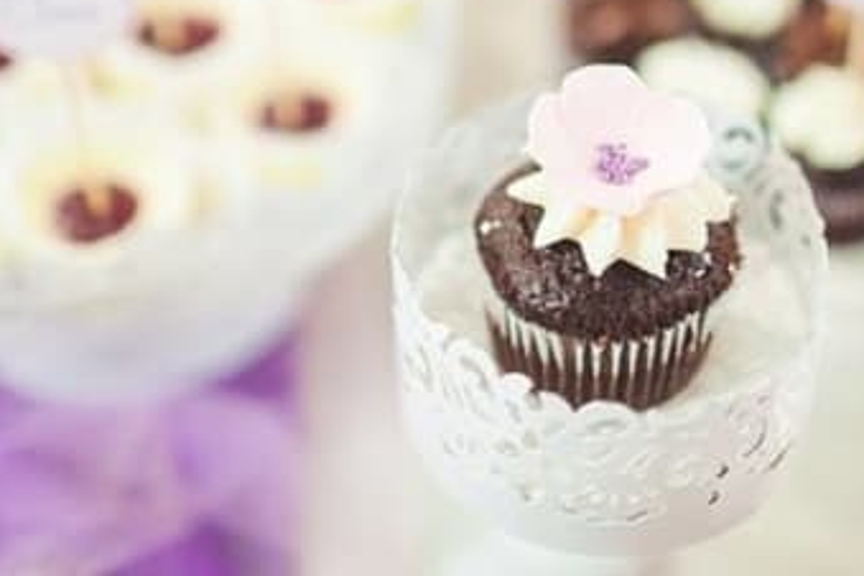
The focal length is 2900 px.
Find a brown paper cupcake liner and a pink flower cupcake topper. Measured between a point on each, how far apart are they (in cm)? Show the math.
Brown paper cupcake liner: pixel (602, 360), depth ≈ 65.8 cm
Pink flower cupcake topper: pixel (615, 141), depth ≈ 64.4 cm
Offset across the image ≈ 5.0 cm
Depth offset = 65.8 - 64.4 = 1.4 cm
Distance = sqrt(offset across the image^2 + depth offset^2) = sqrt(5.0^2 + 1.4^2) = 5.2 cm
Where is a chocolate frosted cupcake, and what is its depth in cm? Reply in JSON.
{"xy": [607, 243], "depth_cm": 64.1}
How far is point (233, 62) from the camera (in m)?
0.843
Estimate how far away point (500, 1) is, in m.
0.956
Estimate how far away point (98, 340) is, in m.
0.780
